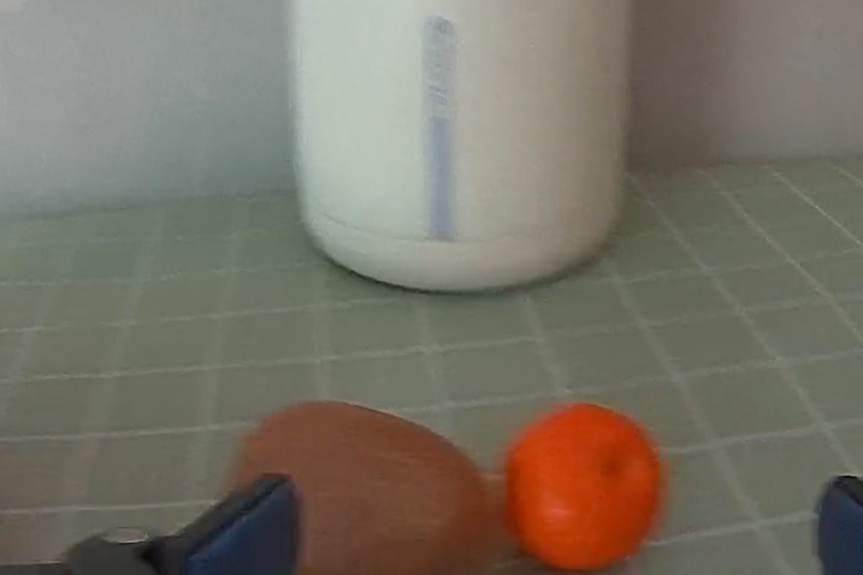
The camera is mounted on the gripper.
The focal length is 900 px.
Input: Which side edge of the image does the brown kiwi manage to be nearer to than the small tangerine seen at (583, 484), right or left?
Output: left
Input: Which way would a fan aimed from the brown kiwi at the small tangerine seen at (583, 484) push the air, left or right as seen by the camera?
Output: right
